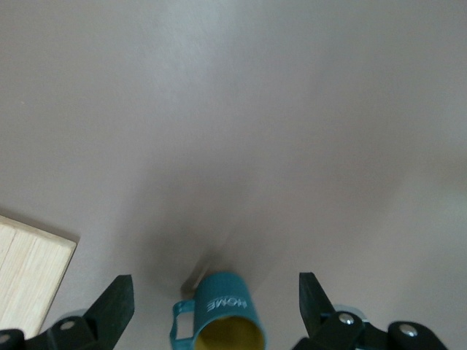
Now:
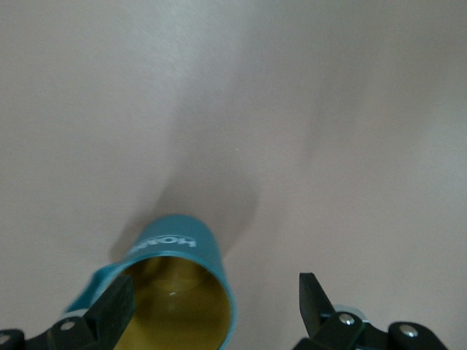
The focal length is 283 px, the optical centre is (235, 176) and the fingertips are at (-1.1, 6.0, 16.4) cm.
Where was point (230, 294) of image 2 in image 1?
[263, 328]
